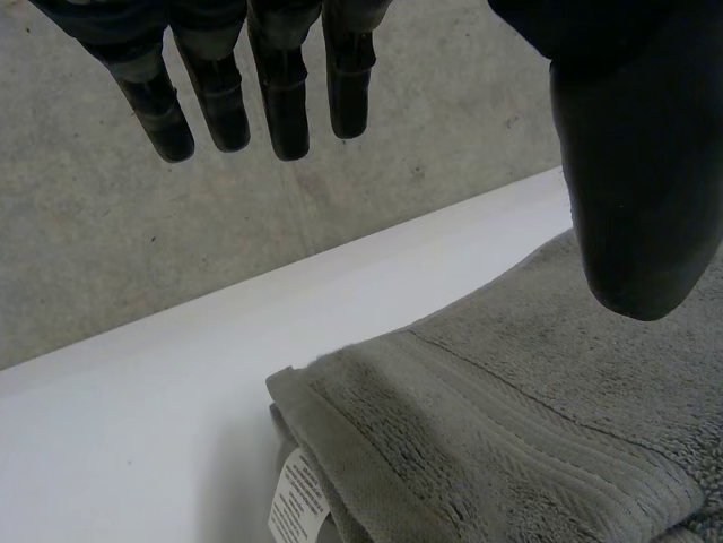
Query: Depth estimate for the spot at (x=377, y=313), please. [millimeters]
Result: 395 mm
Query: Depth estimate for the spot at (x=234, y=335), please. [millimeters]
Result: 443 mm
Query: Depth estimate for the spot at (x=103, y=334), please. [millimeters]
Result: 606 mm
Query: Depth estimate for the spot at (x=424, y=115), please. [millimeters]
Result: 732 mm
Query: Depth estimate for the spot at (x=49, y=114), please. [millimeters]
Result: 544 mm
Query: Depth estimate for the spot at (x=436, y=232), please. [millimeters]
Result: 623 mm
